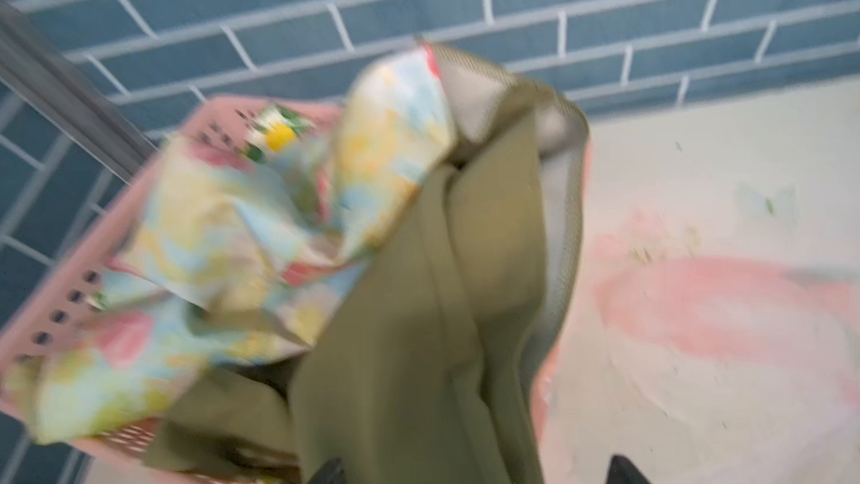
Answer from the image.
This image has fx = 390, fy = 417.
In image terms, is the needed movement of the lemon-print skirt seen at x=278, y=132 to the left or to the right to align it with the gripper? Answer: right
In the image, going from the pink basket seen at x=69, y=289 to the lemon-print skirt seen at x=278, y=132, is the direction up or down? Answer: up
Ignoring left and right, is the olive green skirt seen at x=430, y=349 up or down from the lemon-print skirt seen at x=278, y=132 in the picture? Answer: down
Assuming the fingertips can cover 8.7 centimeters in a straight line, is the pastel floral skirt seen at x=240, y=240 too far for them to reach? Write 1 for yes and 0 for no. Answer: 1
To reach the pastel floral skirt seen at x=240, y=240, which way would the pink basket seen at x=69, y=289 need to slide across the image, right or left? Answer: right
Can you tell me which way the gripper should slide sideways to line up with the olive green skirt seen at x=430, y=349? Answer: left
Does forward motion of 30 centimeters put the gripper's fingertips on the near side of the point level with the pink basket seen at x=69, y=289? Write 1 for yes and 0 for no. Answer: 0
